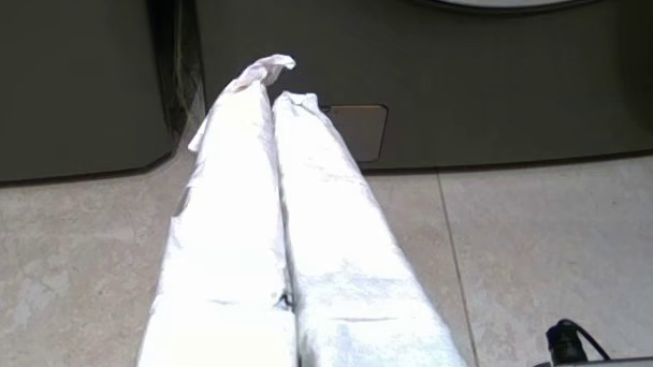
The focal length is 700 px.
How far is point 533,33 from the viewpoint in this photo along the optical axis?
0.824 metres

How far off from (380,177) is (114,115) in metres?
0.381

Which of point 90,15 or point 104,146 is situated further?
point 104,146

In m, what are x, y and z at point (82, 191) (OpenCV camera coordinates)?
(-0.348, 0.012, 0.959)

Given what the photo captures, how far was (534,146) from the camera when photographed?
3.265 feet

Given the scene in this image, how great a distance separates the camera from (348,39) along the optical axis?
799 mm

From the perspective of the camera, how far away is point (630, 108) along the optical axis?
962 mm

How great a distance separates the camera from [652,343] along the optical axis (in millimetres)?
894

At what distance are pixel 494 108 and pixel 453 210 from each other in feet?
0.501

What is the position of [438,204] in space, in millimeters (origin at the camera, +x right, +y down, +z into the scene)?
(147, 27, 992)

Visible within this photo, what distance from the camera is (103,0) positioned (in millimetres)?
716

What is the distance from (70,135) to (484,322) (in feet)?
1.869

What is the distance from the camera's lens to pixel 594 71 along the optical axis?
893 millimetres

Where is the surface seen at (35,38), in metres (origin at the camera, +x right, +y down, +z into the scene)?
(-0.323, -0.162, 0.732)

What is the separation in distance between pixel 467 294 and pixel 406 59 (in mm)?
304

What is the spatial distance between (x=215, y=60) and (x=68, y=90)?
7.28 inches

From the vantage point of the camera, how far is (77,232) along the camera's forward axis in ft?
3.022

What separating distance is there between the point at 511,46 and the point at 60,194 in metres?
0.622

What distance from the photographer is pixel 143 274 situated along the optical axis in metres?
0.893

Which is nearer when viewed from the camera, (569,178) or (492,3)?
(492,3)
